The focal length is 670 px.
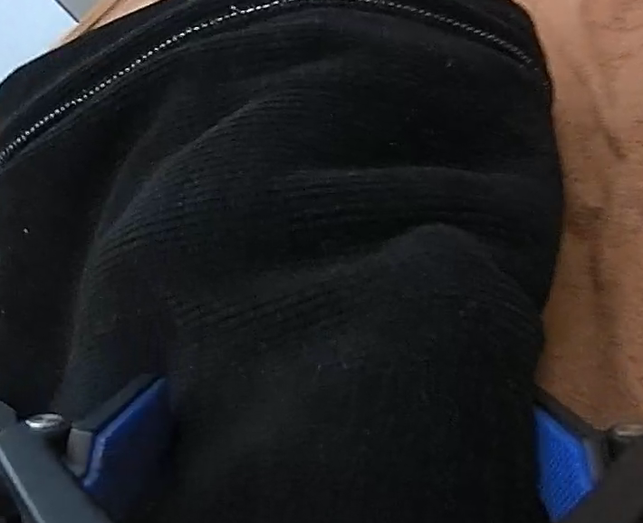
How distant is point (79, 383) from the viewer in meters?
0.148

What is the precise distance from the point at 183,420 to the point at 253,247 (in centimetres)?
4.1

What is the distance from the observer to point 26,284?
21.1 centimetres

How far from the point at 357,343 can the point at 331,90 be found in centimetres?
6.8

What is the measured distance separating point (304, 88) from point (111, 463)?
102mm

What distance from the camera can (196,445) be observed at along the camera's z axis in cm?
12.9

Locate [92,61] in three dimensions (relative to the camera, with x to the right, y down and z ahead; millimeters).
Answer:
(-73, -63, 203)

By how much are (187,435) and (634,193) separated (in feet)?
0.536

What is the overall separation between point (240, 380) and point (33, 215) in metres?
0.111

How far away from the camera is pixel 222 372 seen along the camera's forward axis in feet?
0.460

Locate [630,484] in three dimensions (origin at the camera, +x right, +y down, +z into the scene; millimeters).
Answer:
(39, 28, 77)

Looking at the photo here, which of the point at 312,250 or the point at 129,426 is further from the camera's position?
the point at 312,250

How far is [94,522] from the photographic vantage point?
0.071 m

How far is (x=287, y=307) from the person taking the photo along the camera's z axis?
0.464ft

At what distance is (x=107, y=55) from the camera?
7.92 inches

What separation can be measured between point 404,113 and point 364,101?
11 millimetres

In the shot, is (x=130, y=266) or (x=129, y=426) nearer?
(x=129, y=426)

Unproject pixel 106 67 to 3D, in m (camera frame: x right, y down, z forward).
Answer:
(-0.068, -0.060, 0.201)

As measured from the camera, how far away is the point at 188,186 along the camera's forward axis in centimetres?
15.8

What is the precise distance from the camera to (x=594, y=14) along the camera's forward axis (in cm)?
29.0
